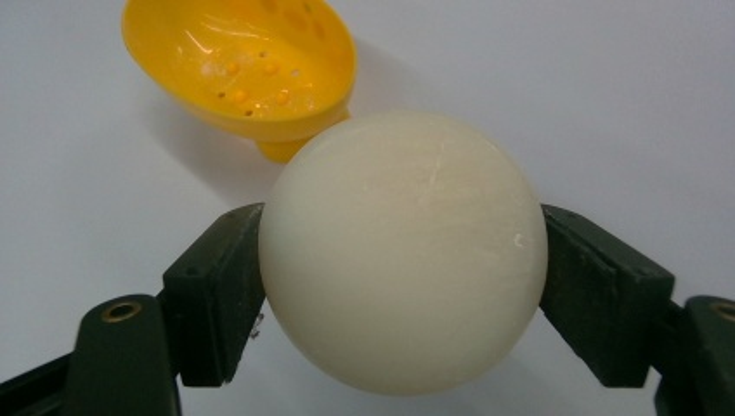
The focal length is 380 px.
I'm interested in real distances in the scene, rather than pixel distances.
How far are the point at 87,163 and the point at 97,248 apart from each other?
5.6 centimetres

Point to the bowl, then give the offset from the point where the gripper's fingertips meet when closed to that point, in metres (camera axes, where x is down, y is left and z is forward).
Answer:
[247,65], offset (-0.080, 0.071, 0.082)

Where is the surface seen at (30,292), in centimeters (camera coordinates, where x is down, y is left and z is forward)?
(4.1, 16.3, 18.1)

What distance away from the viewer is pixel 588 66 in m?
0.20

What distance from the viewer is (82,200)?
201mm

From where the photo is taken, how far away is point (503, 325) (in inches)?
3.11

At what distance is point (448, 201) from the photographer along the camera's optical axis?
0.259ft

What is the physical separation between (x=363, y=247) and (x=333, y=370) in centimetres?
2.7

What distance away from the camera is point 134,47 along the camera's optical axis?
16.2 centimetres

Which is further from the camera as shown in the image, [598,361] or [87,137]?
[87,137]

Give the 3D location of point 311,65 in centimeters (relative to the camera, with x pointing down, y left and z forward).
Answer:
(-7.0, 2.7, 18.5)

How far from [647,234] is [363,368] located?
5.79 inches

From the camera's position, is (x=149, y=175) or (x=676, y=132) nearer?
(x=676, y=132)

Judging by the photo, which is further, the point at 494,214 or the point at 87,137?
the point at 87,137

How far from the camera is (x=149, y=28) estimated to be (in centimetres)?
17.7

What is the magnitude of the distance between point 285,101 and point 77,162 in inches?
5.11

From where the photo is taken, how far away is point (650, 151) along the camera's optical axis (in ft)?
0.58

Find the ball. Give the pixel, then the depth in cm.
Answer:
[403,252], 7.8 cm

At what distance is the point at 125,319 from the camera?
61mm
